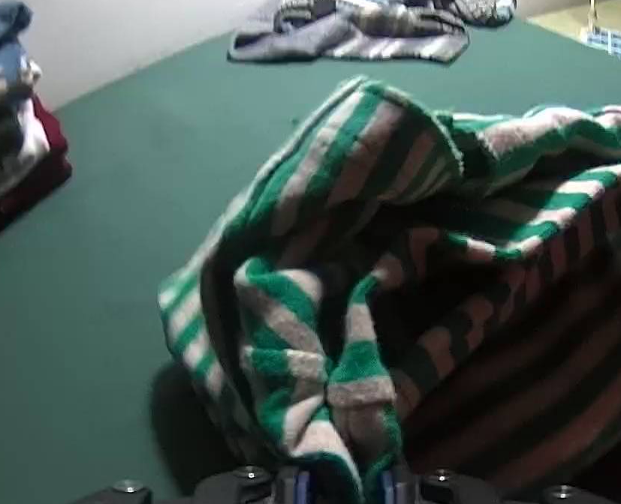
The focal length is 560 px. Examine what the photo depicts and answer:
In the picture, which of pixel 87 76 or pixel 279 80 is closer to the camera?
pixel 279 80

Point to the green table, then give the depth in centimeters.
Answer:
(41, 281), 36.6 centimeters

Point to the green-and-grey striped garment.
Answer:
(417, 236)

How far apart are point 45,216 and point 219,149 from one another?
156 millimetres

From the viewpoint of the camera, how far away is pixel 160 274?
34.7 centimetres

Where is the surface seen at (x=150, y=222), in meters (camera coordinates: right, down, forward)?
(-0.115, -0.023, 0.391)

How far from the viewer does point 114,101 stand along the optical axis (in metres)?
0.58

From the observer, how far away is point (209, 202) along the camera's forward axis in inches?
15.57

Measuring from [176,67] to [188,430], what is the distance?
481 mm

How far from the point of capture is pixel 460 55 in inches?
20.67

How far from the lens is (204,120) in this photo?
496mm

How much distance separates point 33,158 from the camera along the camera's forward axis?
0.42m

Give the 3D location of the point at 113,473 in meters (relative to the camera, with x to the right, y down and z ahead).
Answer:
(-0.098, 0.105, 0.244)

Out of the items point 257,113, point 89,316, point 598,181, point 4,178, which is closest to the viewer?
point 598,181

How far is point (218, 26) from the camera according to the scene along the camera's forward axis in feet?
2.21

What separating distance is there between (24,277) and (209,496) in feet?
1.11

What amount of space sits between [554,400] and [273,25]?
0.54 m

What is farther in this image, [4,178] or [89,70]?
[89,70]

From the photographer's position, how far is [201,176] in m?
0.42
